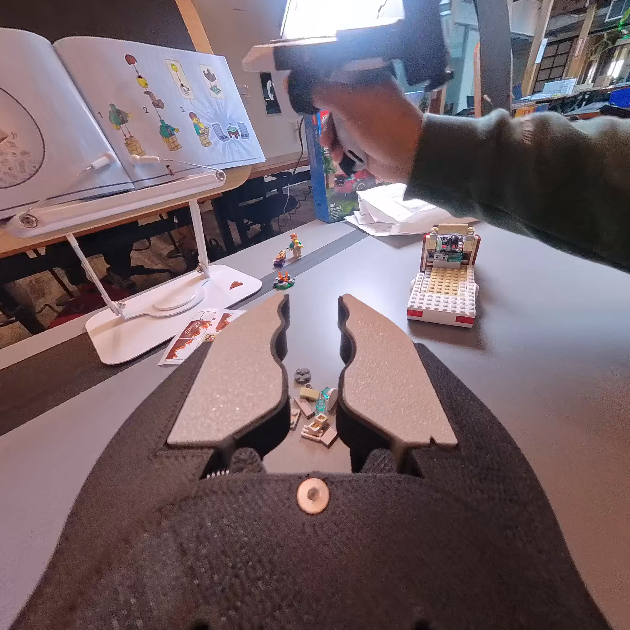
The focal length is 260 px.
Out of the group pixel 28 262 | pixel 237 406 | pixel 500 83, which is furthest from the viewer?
pixel 28 262

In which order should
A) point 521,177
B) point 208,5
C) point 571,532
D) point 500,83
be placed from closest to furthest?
point 571,532 → point 521,177 → point 500,83 → point 208,5

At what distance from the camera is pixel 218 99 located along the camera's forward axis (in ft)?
1.110

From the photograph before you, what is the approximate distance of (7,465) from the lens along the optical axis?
217 millimetres

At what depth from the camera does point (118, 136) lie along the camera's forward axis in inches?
10.46

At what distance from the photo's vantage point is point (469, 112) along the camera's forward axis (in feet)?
9.931

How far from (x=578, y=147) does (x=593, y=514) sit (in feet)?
0.819

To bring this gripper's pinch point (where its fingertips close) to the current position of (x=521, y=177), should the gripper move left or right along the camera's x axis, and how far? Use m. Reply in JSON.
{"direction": "right", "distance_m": 0.170}

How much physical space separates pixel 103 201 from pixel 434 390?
326 millimetres

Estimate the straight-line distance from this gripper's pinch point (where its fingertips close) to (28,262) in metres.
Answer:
1.660

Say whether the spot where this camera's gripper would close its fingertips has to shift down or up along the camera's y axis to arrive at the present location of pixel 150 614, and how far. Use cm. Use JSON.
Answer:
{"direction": "down", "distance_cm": 5.1}

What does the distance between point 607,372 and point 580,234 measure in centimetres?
11.7

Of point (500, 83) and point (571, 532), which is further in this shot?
point (500, 83)

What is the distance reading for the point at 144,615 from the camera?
37 millimetres

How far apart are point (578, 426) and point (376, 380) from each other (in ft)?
0.671

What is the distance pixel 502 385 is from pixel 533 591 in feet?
0.714

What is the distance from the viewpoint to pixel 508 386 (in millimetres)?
217

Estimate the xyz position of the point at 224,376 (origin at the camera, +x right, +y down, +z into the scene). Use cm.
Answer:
(-2.7, 1.9, 8.0)

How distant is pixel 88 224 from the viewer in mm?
260

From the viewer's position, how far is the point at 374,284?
14.80 inches

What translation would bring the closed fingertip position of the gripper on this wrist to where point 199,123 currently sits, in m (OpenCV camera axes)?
(-0.139, -0.221, 0.174)

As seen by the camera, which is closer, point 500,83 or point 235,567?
point 235,567

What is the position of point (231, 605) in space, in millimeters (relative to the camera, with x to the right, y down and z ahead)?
(-12, 42, 38)

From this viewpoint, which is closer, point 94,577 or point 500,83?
point 94,577

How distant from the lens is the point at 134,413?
6.9 centimetres

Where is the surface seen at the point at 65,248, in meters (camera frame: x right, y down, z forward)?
(-1.209, -0.322, 1.282)

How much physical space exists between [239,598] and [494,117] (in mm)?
315
